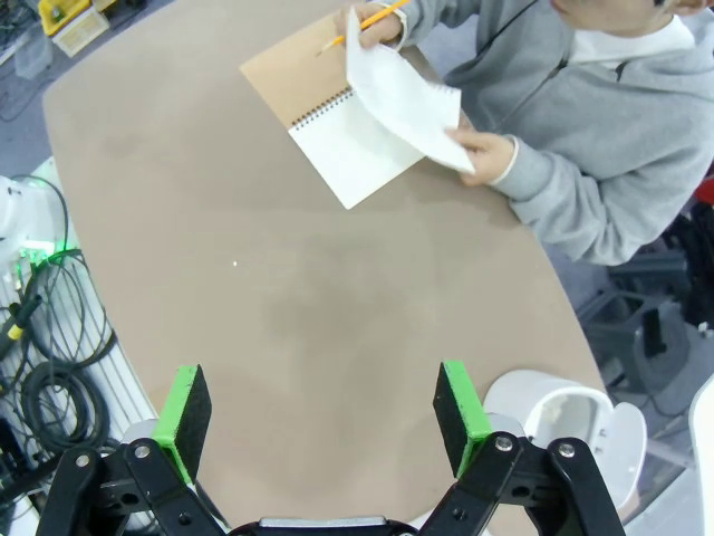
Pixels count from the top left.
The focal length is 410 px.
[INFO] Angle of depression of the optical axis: 85°
